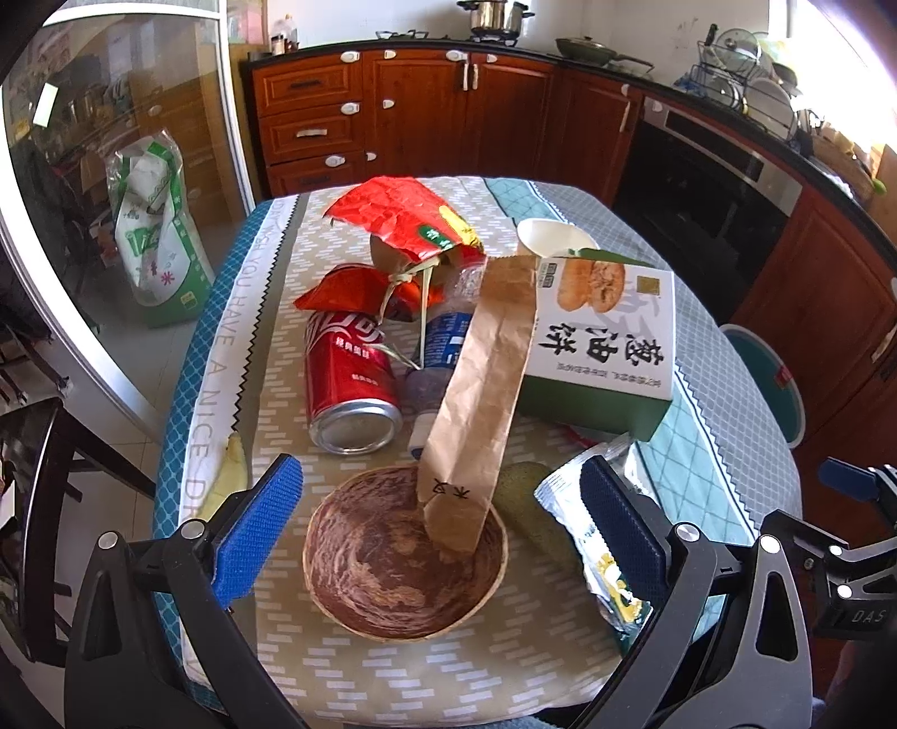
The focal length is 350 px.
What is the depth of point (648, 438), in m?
0.183
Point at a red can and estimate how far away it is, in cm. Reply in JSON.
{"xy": [351, 382], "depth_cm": 18.1}
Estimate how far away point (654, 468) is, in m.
0.210
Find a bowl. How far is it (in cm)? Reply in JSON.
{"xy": [404, 561], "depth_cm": 17.0}
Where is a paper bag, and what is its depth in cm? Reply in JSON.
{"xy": [481, 392], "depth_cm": 17.7}
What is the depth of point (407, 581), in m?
0.160
